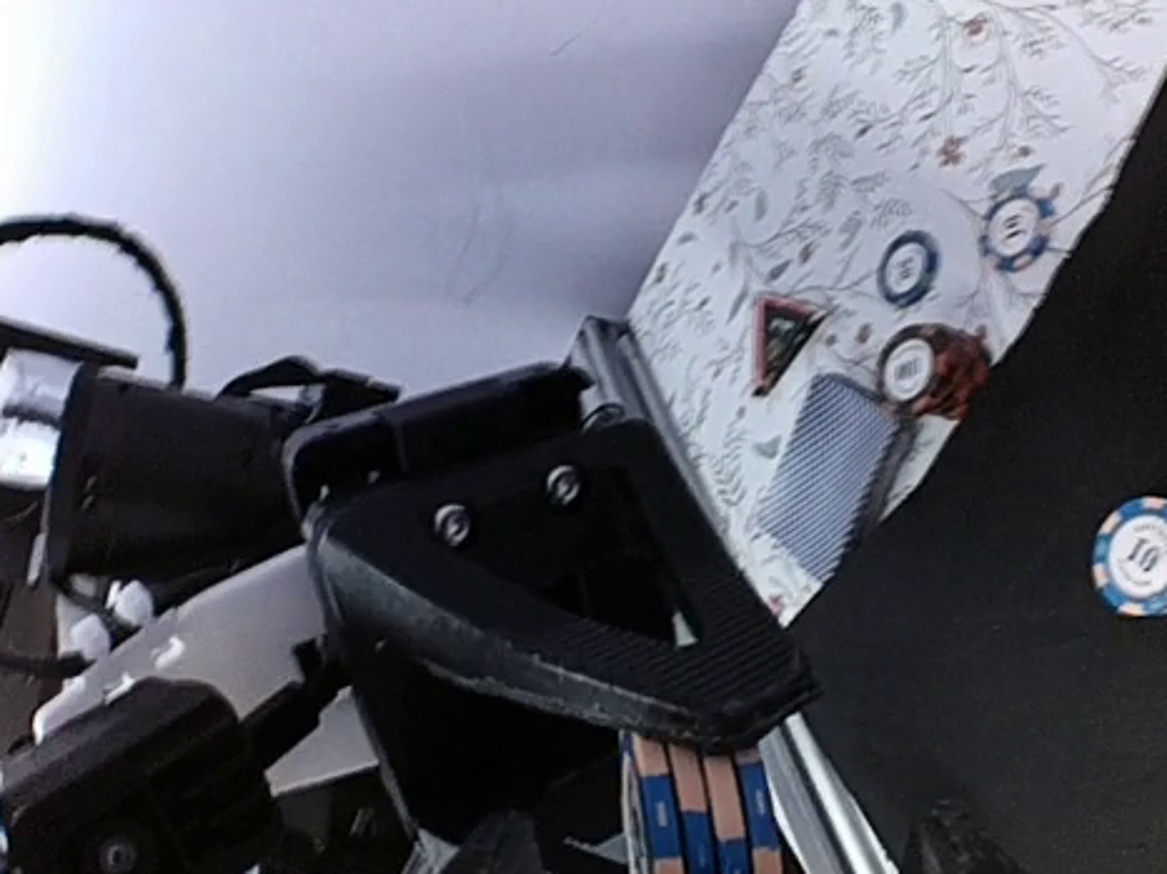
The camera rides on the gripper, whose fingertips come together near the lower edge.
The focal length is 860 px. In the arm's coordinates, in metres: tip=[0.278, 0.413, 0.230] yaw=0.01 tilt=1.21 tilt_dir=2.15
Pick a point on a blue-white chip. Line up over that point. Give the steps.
Blue-white chip: pixel (905, 271)
Spot straight below the gripper: (724, 848)
Error right in the picture ≈ -0.134 m (measured parallel to the ground, though from here the point appears right of the landing spot)
Error up in the picture ≈ 0.252 m
Picture right, in the arm's axes = (cos(yaw), sin(yaw)) = (cos(0.01), sin(0.01)) = (1.000, 0.010)
Picture up, in the arm's axes = (-sin(yaw), cos(yaw)) = (-0.010, 1.000)
Move = error right * picture right + error up * picture up = -0.134 * (1.000, 0.010) + 0.252 * (-0.010, 1.000) = (-0.137, 0.251) m
Goal = tip + move = (0.278, 0.413) + (-0.137, 0.251) = (0.141, 0.664) m
Length of the move = sqrt((-0.137)^2 + 0.251^2) = 0.286 m
Lined up already (within 0.02 m)? 0.286 >= 0.02, so no
